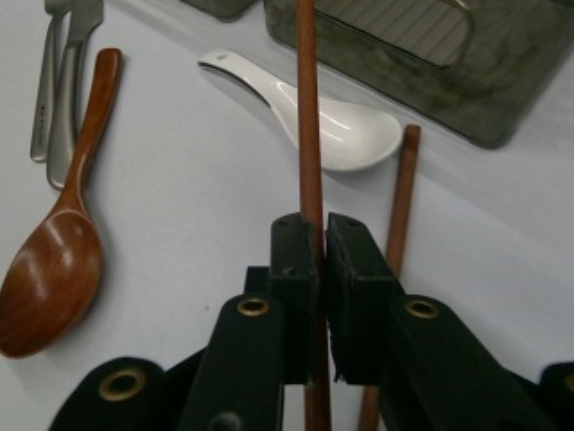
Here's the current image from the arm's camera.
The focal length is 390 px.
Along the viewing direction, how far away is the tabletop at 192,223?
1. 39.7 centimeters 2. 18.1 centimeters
2
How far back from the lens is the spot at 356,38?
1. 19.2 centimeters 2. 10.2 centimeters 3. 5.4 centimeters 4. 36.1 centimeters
1
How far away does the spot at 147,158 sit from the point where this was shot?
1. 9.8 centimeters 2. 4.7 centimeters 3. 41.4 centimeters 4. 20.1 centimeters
4
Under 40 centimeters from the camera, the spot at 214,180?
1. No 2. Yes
2
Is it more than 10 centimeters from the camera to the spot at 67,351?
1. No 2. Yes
2
